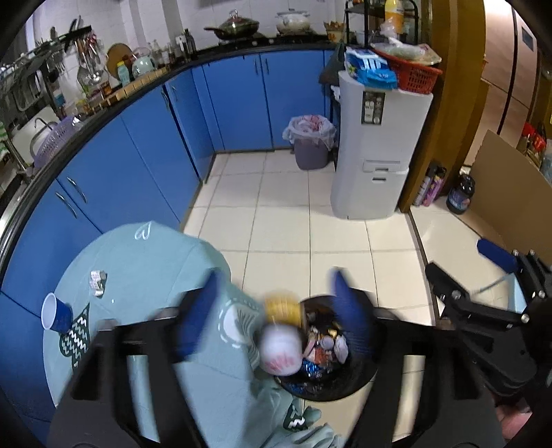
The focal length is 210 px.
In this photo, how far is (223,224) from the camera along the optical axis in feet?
3.80

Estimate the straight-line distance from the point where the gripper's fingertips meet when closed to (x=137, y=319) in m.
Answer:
0.28

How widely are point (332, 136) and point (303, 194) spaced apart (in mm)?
398

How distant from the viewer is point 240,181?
137.4cm

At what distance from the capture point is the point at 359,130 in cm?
69.8

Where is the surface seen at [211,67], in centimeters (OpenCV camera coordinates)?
(-40.1, -96.7, 103.3)

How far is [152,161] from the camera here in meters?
0.85

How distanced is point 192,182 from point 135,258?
1003 mm

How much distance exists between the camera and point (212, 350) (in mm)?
231

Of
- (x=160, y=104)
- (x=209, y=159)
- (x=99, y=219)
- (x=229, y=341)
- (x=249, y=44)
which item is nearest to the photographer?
(x=229, y=341)

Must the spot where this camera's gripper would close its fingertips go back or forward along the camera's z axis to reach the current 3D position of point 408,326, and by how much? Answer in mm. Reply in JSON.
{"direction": "back", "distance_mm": 64}

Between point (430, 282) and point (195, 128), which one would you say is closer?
point (430, 282)

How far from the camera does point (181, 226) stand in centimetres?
113.9

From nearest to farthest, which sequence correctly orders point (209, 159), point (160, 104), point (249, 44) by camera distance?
point (160, 104) < point (249, 44) < point (209, 159)

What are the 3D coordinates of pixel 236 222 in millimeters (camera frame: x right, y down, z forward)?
(-216, 2, 1162)

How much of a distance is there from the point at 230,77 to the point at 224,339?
54.31 inches

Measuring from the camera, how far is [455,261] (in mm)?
796

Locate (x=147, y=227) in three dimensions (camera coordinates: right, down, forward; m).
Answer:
(-0.267, 0.013, 0.387)

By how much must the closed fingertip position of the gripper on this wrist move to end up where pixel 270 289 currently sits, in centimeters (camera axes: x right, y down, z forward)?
(-2.0, 26.2, 77.0)

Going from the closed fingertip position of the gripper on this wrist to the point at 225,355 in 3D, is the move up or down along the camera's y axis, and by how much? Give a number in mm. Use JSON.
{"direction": "down", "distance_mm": 135}

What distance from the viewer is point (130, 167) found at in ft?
2.31

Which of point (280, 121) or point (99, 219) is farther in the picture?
point (280, 121)

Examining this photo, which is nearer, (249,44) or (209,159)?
(249,44)

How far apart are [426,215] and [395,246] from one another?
310mm

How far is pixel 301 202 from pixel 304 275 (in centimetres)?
45.0

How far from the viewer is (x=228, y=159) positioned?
1565 mm

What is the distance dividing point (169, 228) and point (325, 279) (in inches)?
28.25
